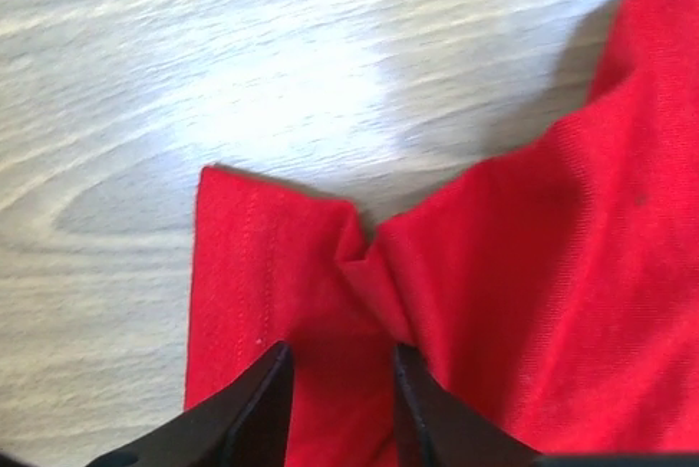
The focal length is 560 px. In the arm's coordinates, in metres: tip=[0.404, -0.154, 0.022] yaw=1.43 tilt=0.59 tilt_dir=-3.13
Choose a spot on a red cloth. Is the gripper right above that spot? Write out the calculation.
Red cloth: pixel (609, 285)
Spot straight below the gripper: (340, 349)
Error right in the picture ≈ 0.067 m
Error up in the picture ≈ 0.020 m
Picture right, in the arm's axes = (cos(yaw), sin(yaw)) = (cos(1.43), sin(1.43)) = (0.140, 0.990)
Picture up, in the arm's axes = (-sin(yaw), cos(yaw)) = (-0.990, 0.140)
Move = error right · picture right + error up · picture up = 0.067 · (0.140, 0.990) + 0.020 · (-0.990, 0.140) = (-0.010, 0.069) m
Goal = tip + move = (0.404, -0.154) + (-0.010, 0.069) = (0.394, -0.085) m
Length of the move = √((-0.010)² + 0.069²) = 0.070 m
Lined up (within 0.02 m)? 0.070 ≥ 0.02, so no
